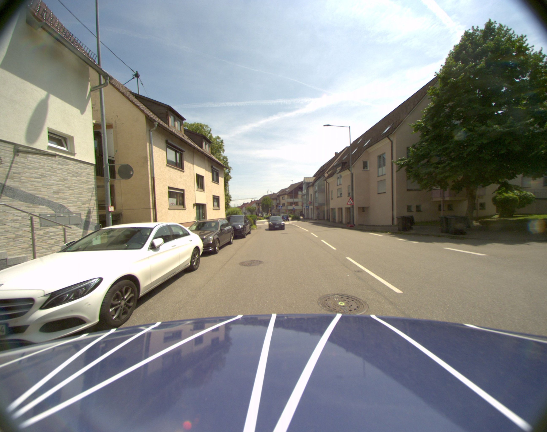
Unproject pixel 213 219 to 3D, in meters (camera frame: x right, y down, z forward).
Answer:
(-6.03, 0.15, 18.82)

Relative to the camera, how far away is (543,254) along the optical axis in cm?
672

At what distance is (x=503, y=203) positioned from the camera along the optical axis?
15.4 m

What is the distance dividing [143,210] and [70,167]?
4.25m

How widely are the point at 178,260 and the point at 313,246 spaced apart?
22.1 feet

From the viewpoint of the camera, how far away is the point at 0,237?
4.61 metres

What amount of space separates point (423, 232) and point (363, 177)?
36.3 ft

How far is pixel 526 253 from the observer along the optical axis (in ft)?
23.3

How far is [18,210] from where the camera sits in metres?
4.94

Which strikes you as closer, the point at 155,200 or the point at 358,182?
the point at 155,200

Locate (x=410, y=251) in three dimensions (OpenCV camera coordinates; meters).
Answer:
(5.69, 1.38, 8.02)

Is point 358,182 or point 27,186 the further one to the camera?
point 358,182

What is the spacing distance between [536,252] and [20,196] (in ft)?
53.9

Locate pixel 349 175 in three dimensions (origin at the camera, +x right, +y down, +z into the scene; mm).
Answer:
(9274, -5283, 23802)

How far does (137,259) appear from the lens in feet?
11.2

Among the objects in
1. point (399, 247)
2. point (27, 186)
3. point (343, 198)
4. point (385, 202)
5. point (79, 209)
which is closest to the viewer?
point (27, 186)

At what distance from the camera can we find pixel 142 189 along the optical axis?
10242 mm

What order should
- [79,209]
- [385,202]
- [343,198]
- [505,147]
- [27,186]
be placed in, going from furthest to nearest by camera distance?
[343,198], [385,202], [505,147], [79,209], [27,186]

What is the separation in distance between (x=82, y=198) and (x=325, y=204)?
37263mm

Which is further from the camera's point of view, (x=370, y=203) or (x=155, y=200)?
(x=370, y=203)

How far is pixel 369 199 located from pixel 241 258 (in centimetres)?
1979

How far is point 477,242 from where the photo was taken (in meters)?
9.48

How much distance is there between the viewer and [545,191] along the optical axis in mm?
19302
